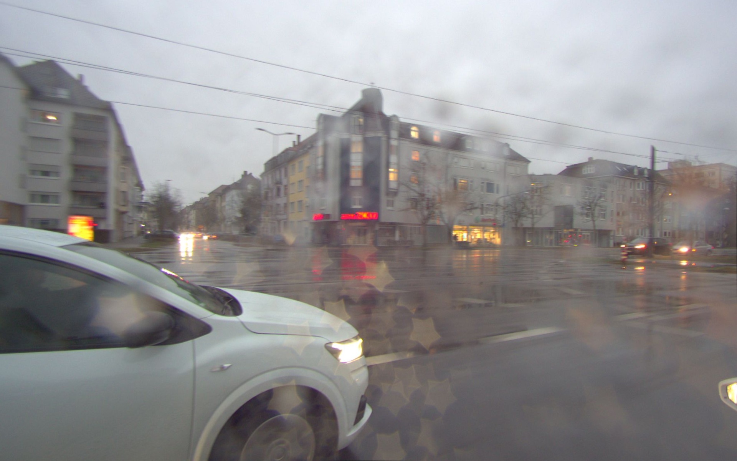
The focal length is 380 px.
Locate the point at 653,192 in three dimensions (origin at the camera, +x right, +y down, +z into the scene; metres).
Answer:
(40.04, -5.53, 53.65)

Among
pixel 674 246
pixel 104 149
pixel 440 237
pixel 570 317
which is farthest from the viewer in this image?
pixel 440 237

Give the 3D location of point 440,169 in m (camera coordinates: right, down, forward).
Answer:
(9.97, -8.88, 54.84)

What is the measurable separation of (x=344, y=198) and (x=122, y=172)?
107ft

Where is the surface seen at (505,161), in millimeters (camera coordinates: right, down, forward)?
(21898, -11253, 61781)

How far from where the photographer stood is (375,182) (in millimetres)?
47072

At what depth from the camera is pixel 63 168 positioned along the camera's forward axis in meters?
39.2

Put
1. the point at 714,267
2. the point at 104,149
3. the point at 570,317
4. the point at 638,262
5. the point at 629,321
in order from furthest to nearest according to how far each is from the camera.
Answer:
the point at 104,149
the point at 570,317
the point at 638,262
the point at 714,267
the point at 629,321

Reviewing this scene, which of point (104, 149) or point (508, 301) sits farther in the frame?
point (104, 149)

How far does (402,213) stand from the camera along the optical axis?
1984 inches

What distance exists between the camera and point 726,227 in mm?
76570

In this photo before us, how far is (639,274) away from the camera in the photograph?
20.3 meters

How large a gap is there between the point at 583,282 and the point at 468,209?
110 ft

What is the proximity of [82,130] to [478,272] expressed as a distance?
145ft

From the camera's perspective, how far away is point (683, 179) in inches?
1238

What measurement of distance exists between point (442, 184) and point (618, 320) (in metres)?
49.3

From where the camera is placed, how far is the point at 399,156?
5005 cm

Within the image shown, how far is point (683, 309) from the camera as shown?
26.5 ft

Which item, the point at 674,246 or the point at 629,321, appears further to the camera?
the point at 674,246

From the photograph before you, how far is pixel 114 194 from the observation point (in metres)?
48.4

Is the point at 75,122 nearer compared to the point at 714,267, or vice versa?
the point at 714,267

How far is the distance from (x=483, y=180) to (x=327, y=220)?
25.3 m

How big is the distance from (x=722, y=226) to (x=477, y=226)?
57912 millimetres
